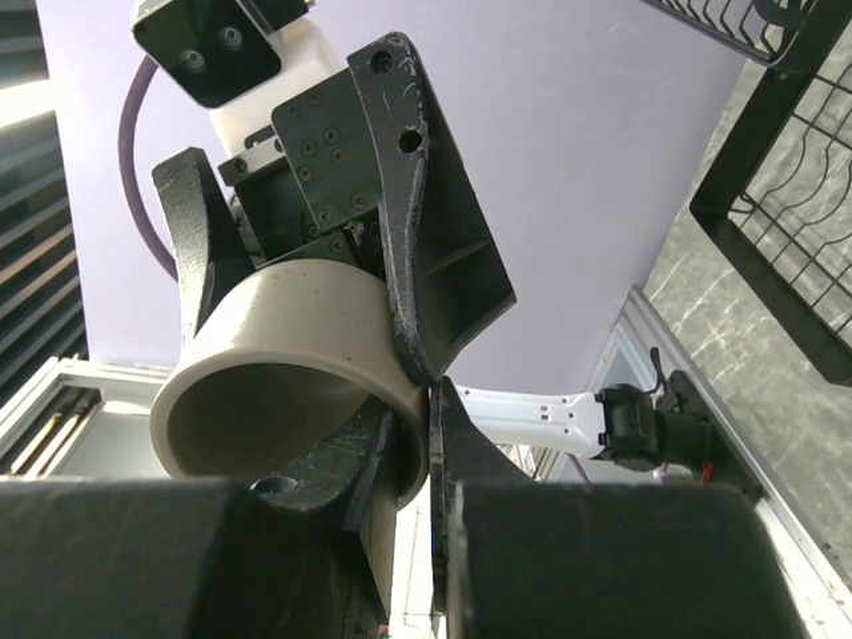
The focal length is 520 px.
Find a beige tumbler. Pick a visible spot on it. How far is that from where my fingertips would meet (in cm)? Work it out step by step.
Where the fingertips would meet: at (417, 381), depth ≈ 14.9 cm
Beige tumbler: at (294, 349), depth ≈ 11.1 cm
Ahead = object depth - fingertip depth = 11.1 - 14.9 = -3.8 cm
Right of the fingertips ≈ -2.5 cm
Down from the fingertips ≈ -1.2 cm
Distance = √(ahead² + right² + down²) = √((-3.8)² + (-2.5)² + (-1.2)²) = 4.7 cm
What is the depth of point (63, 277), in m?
2.859
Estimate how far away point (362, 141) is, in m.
0.188
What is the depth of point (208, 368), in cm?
11.3
